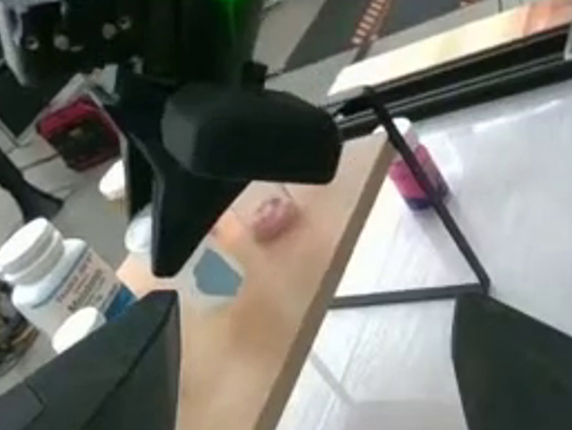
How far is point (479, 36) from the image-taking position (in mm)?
775

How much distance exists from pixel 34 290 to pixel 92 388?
347 mm

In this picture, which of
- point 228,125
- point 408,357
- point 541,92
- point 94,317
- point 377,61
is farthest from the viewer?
point 377,61

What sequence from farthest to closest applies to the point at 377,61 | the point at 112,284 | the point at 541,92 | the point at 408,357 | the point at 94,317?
1. the point at 377,61
2. the point at 541,92
3. the point at 408,357
4. the point at 112,284
5. the point at 94,317

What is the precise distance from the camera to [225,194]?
0.33 m

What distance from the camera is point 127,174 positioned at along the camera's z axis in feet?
1.16

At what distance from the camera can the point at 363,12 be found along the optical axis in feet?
10.87

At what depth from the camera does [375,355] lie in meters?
0.53

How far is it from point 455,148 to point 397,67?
0.700 feet

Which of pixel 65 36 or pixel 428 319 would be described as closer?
pixel 65 36

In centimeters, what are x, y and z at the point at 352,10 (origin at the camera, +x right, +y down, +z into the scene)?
(31.2, -97.3, 341.3)

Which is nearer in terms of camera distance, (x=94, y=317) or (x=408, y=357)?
(x=94, y=317)

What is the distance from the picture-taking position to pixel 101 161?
153.17 inches

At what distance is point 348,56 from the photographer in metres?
3.04

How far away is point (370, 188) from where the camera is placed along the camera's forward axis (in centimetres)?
41.3

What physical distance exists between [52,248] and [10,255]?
27mm

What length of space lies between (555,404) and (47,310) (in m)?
0.36

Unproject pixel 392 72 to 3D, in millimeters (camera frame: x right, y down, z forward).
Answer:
(123, -166, 840)

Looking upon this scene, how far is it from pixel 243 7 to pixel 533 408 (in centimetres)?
24.4

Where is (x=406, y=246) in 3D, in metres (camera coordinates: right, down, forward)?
(0.097, 0.025, 0.594)

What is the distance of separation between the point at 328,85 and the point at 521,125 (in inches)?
92.82

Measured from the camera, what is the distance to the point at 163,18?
0.936 feet

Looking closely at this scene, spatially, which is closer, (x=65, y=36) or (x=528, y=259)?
(x=65, y=36)
